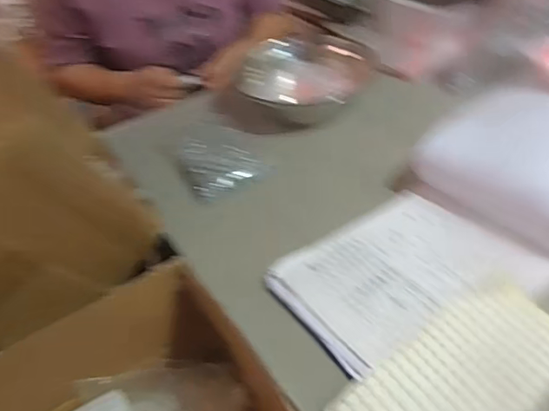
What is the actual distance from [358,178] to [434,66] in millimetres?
238

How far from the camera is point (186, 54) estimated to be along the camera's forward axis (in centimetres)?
113.9

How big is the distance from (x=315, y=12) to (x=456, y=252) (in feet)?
3.227

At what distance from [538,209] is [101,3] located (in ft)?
2.883

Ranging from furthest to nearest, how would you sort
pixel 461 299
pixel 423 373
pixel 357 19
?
pixel 357 19 → pixel 461 299 → pixel 423 373

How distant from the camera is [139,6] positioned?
104.0cm

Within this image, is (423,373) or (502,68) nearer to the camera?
(423,373)

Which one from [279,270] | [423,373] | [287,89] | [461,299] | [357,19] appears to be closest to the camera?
[423,373]

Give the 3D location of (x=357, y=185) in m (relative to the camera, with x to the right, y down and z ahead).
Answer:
(0.144, -0.034, 0.889)

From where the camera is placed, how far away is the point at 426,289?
554mm

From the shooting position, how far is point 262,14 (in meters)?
1.117

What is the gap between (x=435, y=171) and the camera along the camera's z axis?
0.651m

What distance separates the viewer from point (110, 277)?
707mm

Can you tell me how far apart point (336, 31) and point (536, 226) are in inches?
32.27

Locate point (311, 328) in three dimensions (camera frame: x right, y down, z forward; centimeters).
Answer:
(4.0, 13.1, 55.5)

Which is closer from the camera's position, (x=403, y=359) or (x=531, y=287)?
(x=403, y=359)

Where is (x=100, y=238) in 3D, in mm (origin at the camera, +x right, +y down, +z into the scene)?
(-217, 41, 675)

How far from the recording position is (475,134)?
65.3cm

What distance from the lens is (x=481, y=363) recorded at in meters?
0.483

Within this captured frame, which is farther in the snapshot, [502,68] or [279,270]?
[502,68]

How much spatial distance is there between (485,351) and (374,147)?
0.471 metres

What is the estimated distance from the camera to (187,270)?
0.600 meters

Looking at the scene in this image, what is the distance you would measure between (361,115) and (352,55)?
11.5 cm
